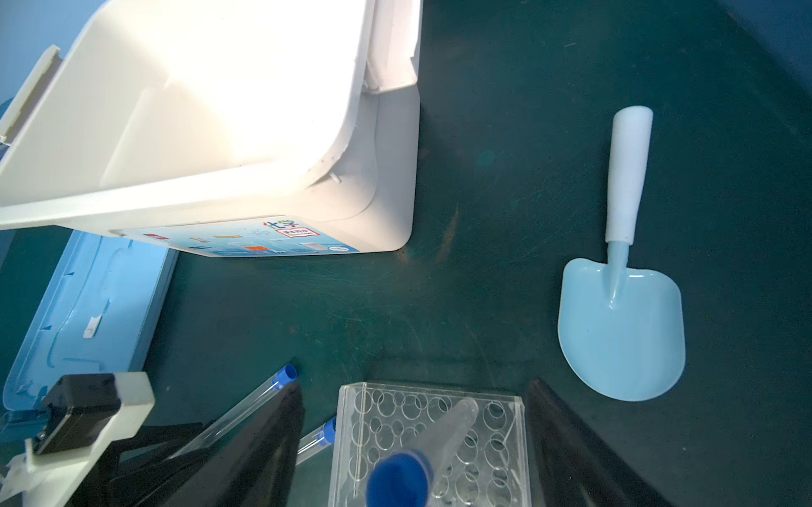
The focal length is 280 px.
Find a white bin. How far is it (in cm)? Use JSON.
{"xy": [215, 131], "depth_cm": 37.9}
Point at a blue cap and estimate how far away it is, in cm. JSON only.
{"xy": [399, 481], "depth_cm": 7.9}
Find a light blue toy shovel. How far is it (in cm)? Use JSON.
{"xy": [621, 333], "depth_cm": 20.0}
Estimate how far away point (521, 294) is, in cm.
23.4
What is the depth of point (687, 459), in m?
0.174
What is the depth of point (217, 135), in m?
0.380
